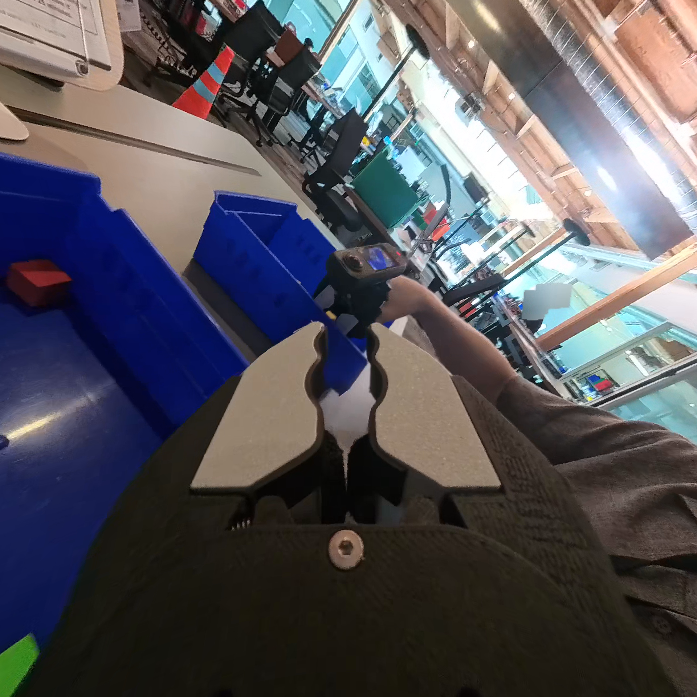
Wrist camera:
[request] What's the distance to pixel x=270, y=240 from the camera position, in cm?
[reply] Looks like 55.9 cm.
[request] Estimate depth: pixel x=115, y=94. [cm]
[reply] 52.3 cm.
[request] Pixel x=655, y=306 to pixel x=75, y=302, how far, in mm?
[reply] Around 5885 mm, point to point.
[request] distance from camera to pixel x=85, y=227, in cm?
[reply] 24.0 cm or so.
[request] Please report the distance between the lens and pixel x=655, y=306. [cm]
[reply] Depth: 403.4 cm.
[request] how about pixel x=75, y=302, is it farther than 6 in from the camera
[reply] Yes
